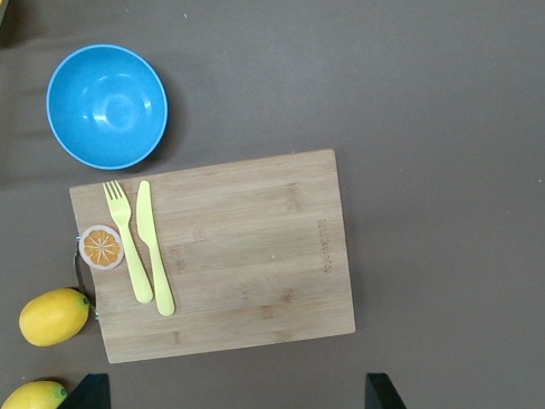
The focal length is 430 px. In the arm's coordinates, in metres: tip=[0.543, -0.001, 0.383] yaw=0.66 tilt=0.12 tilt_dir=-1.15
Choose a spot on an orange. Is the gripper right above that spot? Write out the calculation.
Orange: pixel (99, 243)
Going straight down, the gripper lands at: (266, 207)
Offset right in the image ~ -0.209 m
Offset up in the image ~ -0.041 m
Image right, in the arm's axes = (cos(yaw), sin(yaw)) = (cos(0.66), sin(0.66)) = (0.790, 0.613)
Image up, in the arm's axes = (-sin(yaw), cos(yaw)) = (-0.613, 0.790)
Move = offset right * image right + offset up * image up = -0.209 * (0.790, 0.613) + (-0.041) * (-0.613, 0.790) = (-0.140, -0.161) m
Goal = tip + move = (0.543, -0.001) + (-0.140, -0.161) = (0.403, -0.162) m
Length of the move = sqrt((-0.140)**2 + (-0.161)**2) = 0.213 m
Lined up (within 0.02 m)? 0.213 >= 0.02, so no
